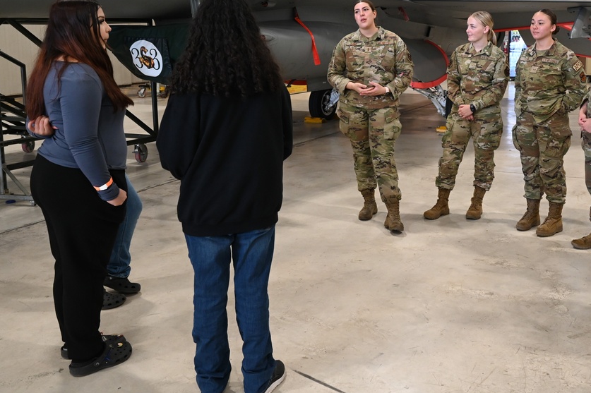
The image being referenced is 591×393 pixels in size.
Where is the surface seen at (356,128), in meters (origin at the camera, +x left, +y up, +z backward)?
(-0.51, 0.57, -5.14)

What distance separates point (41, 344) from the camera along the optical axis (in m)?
3.34

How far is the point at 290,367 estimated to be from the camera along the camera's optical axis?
3.05m

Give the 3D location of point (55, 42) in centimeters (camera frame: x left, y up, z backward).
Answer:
(104, 66, -264)

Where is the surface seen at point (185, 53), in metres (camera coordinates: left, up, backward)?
(0.43, 0.56, -2.40)

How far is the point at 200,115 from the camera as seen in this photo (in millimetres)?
2376

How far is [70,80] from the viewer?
2545mm

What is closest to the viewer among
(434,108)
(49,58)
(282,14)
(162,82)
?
(49,58)

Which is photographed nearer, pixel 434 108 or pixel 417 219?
pixel 417 219

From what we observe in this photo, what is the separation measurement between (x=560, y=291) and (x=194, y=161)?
2659 millimetres

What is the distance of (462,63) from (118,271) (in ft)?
10.6

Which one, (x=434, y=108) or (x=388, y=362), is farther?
(x=434, y=108)

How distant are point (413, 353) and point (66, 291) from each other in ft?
5.67

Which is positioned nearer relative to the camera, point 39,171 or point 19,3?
point 39,171

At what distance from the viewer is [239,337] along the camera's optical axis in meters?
3.37

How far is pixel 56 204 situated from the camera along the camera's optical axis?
2690 mm

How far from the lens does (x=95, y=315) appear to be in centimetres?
296

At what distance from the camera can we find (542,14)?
460cm

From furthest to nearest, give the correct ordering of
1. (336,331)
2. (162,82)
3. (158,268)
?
(162,82)
(158,268)
(336,331)

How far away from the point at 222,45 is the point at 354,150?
10.0 ft

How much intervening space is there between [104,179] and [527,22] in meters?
9.57

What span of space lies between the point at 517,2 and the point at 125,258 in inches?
287

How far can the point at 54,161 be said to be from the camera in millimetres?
2712
